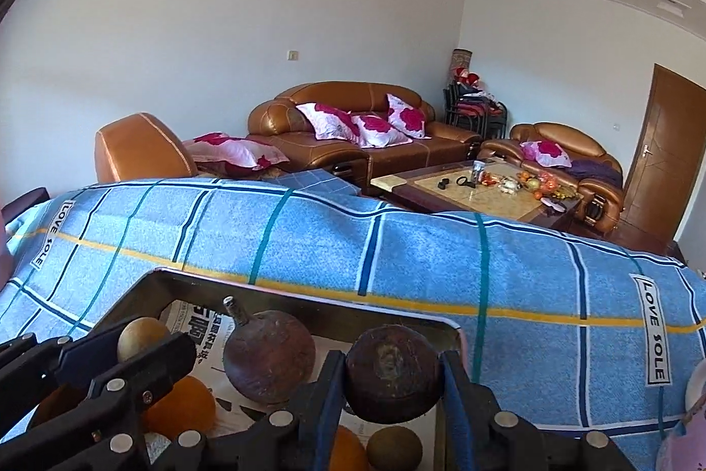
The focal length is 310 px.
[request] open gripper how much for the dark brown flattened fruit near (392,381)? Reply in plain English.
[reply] I'd estimate 0.034 meters.
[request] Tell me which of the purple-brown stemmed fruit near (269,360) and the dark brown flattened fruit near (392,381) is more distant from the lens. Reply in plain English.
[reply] The purple-brown stemmed fruit, by depth.
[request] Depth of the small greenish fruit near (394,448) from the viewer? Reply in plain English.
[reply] That's 0.120 meters.
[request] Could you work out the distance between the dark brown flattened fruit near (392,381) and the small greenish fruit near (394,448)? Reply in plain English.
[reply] Roughly 0.041 meters in a straight line.
